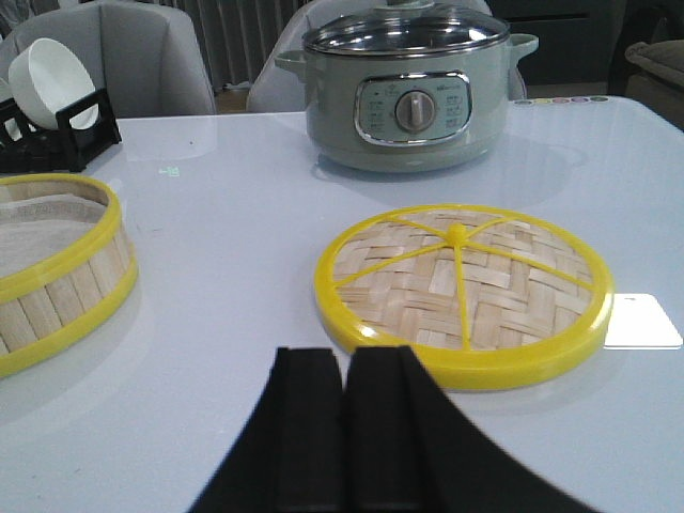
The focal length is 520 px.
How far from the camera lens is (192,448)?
0.300 m

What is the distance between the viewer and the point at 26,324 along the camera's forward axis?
357mm

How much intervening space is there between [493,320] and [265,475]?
28.3 cm

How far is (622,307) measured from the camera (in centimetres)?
38.2

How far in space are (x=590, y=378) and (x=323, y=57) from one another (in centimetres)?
40.0

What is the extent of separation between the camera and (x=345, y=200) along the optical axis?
0.561 metres

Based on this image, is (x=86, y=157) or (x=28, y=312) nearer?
(x=28, y=312)

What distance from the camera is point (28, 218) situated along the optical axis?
1.634 feet

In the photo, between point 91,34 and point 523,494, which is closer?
point 523,494

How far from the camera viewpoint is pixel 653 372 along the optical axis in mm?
327

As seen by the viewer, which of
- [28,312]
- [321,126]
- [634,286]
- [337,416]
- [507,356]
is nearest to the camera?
[337,416]

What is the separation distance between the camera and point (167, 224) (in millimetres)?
540

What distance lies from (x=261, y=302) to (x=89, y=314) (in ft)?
0.411

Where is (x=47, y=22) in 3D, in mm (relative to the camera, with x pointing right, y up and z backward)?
(-534, 405, -973)

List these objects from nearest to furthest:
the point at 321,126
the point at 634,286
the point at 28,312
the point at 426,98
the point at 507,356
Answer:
the point at 507,356 → the point at 28,312 → the point at 634,286 → the point at 426,98 → the point at 321,126

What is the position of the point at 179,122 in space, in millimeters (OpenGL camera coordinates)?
(-254, 194, -842)

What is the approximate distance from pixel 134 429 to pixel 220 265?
0.581 feet

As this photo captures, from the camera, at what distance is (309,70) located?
0.586m

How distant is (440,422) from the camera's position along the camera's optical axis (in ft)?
0.273

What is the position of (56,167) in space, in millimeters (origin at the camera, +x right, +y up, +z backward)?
(-365, 99, -685)

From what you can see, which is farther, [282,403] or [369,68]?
[369,68]

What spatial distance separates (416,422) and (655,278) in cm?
40.0

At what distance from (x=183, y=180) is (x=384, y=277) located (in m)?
0.356
